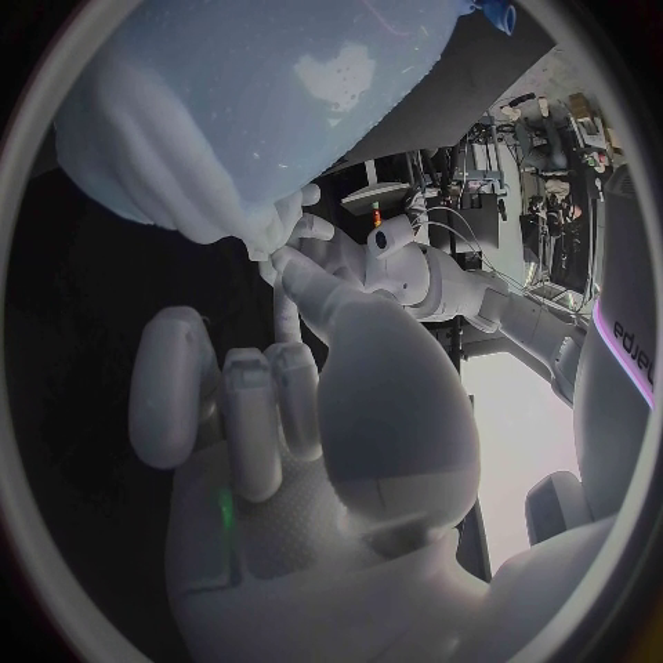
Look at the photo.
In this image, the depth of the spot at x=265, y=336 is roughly 40in.
